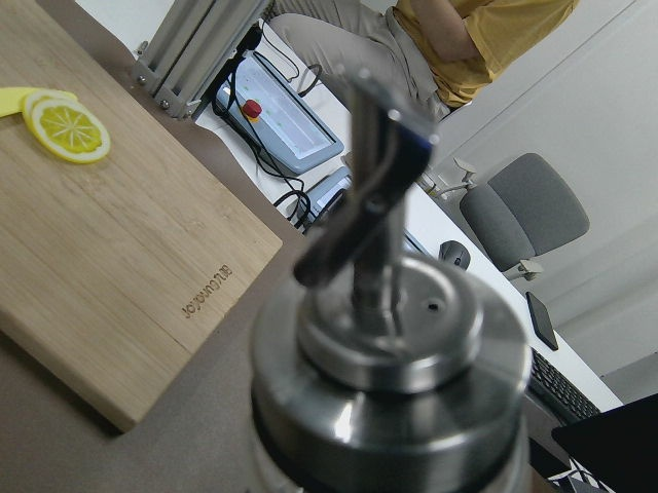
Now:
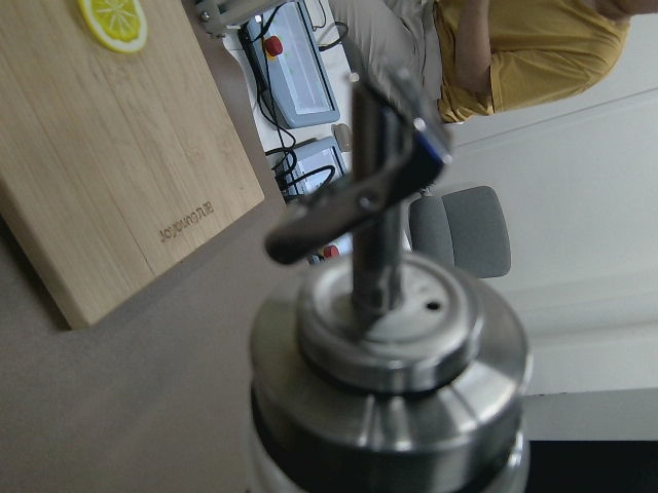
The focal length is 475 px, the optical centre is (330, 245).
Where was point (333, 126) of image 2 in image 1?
[342, 158]
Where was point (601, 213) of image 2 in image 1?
out of view
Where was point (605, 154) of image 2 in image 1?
[634, 69]
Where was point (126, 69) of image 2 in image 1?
[101, 175]
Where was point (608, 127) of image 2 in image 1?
[623, 42]
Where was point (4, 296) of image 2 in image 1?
[44, 422]
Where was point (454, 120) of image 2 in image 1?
[463, 103]
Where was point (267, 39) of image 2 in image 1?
[244, 105]
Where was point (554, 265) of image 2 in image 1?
[636, 199]
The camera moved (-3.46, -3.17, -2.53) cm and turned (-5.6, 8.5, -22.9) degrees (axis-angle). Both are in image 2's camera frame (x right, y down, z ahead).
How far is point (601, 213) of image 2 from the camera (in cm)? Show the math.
Same point in image 1: out of view, so can't triangulate
Estimated depth ≈ 220.4 cm
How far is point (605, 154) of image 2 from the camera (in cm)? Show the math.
Same point in image 1: (634, 69)
Lens distortion: small
With the camera's turn undone = (634, 69) rotated by (5.6, -8.5, 22.9) degrees = (600, 147)
Parallax in y = 147 − 154 = -7 px, too small to triangulate
Estimated depth ≈ 210.9 cm
